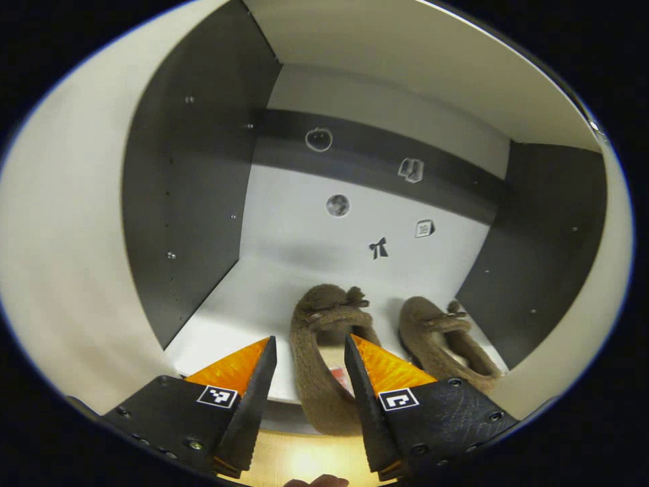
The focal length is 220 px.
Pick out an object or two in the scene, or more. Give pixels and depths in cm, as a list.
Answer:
- shelf (241, 304): 28.5 cm

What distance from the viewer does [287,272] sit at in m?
0.397

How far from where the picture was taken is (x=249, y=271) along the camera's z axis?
37.0cm

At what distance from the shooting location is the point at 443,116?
25.3 centimetres

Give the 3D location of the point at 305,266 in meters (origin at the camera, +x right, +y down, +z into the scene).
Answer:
(-0.034, 0.049, 0.392)

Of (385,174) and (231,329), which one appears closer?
(231,329)

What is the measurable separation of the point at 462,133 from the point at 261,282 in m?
0.452

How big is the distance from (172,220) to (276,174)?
0.665ft

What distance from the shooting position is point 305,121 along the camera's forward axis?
276 mm

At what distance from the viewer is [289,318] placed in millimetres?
286

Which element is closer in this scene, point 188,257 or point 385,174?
point 188,257

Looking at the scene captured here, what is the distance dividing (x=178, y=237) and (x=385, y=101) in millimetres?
339

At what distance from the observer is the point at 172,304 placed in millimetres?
174

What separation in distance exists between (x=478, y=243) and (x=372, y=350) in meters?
0.397

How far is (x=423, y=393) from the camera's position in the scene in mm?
58

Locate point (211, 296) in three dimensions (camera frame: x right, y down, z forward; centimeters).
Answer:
(-16.6, 8.8, 27.8)

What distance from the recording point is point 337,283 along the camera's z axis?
40.4 centimetres

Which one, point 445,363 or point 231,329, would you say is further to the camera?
point 231,329
